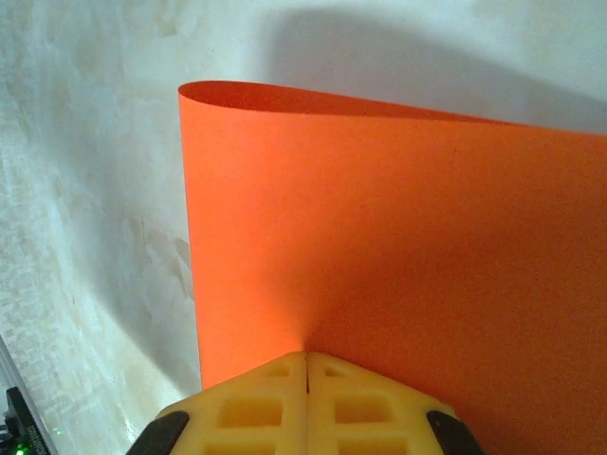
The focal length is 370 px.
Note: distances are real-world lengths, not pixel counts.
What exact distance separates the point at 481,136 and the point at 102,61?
149 millimetres

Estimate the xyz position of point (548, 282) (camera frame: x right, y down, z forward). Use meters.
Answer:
(0.038, 0.008, 0.057)

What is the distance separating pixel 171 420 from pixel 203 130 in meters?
0.069

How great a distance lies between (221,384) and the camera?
0.242 feet

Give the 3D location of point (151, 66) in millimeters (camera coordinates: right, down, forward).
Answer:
(-51, -55, 123)

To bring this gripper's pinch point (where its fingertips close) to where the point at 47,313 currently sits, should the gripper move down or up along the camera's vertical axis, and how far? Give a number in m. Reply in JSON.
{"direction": "down", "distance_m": 0.026}

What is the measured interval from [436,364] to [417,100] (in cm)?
4.9

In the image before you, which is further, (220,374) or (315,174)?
(220,374)

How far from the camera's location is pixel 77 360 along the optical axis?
9.52 inches

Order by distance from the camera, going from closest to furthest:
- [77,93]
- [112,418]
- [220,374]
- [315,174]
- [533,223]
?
[533,223], [315,174], [220,374], [77,93], [112,418]

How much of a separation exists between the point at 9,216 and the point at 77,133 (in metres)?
0.193

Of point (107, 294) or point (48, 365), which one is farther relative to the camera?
point (48, 365)

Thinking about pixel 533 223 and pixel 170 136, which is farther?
pixel 170 136

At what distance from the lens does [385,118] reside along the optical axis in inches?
2.62

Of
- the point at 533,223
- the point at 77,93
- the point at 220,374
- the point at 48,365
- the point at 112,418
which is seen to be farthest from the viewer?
the point at 48,365

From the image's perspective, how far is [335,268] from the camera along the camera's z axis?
0.081 meters

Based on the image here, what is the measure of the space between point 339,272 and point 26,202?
27.9 centimetres

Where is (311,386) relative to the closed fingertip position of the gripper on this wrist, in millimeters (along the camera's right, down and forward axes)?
(1, -5, -20)

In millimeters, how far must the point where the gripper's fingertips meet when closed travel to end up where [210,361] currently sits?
45

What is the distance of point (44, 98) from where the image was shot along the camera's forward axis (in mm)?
201

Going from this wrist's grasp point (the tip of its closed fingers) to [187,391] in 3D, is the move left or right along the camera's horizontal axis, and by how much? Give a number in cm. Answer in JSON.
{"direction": "left", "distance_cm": 4.6}

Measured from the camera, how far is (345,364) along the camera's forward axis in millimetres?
82

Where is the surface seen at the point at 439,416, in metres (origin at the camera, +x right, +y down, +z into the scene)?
(0.023, 0.031, 0.062)

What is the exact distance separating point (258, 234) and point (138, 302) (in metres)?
0.096

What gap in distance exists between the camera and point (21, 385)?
40.5 cm

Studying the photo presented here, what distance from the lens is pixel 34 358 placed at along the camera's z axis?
33.5cm

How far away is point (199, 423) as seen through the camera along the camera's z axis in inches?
2.39
